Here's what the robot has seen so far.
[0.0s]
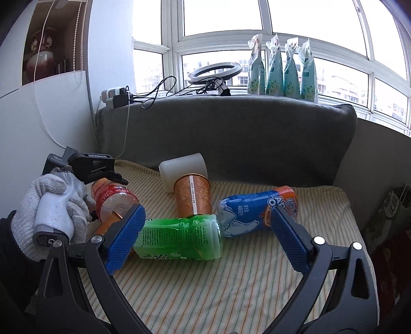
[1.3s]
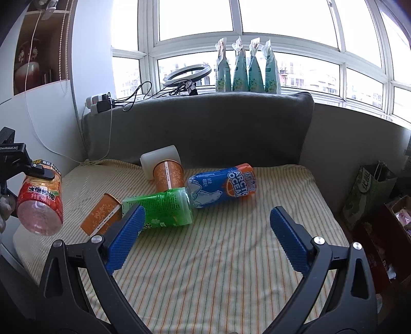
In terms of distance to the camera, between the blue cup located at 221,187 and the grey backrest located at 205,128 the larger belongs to the grey backrest.
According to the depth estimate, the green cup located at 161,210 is 23.2 centimeters from the camera.
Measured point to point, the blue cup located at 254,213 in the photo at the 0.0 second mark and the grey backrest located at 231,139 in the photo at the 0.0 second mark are 20.7 centimeters apart.
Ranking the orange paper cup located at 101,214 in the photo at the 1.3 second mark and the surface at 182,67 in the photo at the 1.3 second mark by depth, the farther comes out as the surface at 182,67 in the photo at the 1.3 second mark.
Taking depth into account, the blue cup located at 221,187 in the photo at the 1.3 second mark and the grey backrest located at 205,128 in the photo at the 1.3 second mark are 20.8 centimeters apart.
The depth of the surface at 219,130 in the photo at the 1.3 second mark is 42.7 centimeters.
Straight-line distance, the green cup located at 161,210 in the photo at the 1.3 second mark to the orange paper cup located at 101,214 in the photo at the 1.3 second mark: 10.6 centimeters.
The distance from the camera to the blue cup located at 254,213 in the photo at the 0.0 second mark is 21.0 centimeters.
